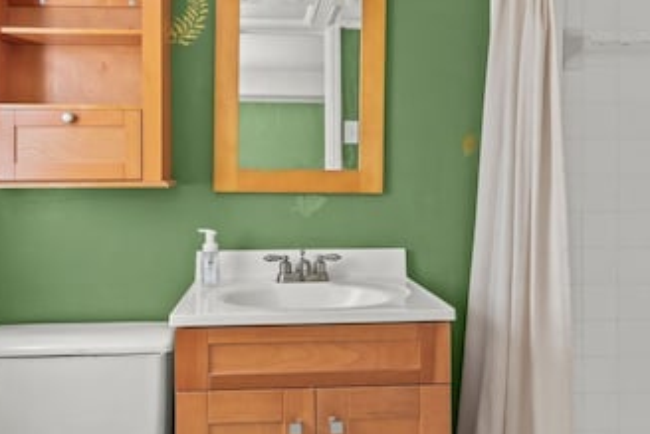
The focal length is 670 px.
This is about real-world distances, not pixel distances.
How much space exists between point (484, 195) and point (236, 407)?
99cm

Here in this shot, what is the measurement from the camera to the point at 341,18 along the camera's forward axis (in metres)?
2.16

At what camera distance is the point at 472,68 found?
224 centimetres

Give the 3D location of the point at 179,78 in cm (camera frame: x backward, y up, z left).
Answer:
(-213, 45, 48)

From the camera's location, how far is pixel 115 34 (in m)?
1.94

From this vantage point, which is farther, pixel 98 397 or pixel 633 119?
pixel 633 119

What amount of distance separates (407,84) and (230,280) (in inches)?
34.4

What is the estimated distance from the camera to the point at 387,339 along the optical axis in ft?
5.83

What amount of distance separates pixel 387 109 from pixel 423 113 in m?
0.12

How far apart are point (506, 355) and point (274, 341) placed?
724 millimetres

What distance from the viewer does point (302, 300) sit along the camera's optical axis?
212 centimetres

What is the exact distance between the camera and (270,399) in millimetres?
1744

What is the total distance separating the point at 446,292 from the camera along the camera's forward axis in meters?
2.29

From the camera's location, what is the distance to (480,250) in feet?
7.02

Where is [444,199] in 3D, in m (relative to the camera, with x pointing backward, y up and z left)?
(-2.26, 0.06, -0.40)

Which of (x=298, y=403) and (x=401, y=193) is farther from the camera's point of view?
(x=401, y=193)

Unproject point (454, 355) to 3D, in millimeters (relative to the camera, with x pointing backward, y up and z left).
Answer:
(-2311, -463, -436)

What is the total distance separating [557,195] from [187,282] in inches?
46.5

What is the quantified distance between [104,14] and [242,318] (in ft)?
3.56

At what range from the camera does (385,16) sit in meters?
2.18

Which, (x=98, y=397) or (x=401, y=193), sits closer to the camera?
(x=98, y=397)
